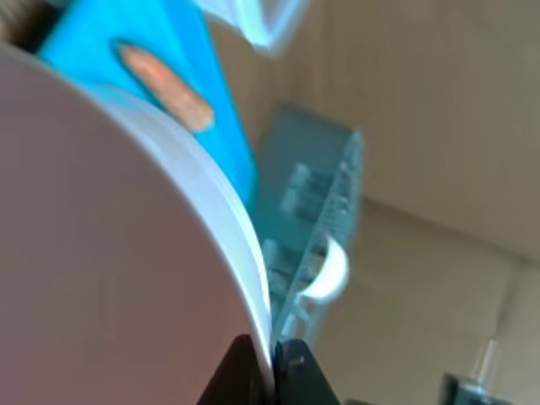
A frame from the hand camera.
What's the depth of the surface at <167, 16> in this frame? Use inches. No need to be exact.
About 13 inches.

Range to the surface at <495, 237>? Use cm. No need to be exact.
Estimated at 115 centimetres.

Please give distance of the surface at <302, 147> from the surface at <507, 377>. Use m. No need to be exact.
0.78 metres or so.

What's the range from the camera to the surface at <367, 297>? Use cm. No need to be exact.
Roughly 122 centimetres.

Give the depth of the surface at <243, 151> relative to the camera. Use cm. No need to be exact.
I'd estimate 54 centimetres.

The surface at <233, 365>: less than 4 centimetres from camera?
No

